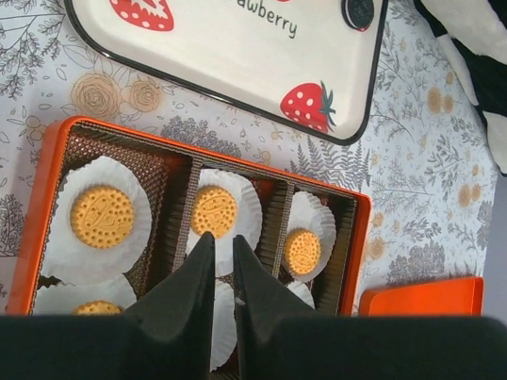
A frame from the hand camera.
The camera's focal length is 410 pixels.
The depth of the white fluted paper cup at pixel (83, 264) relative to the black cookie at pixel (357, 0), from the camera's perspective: closer.
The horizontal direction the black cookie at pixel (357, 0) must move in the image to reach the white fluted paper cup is left.
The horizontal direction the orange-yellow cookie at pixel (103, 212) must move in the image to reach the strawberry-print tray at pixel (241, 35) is right.
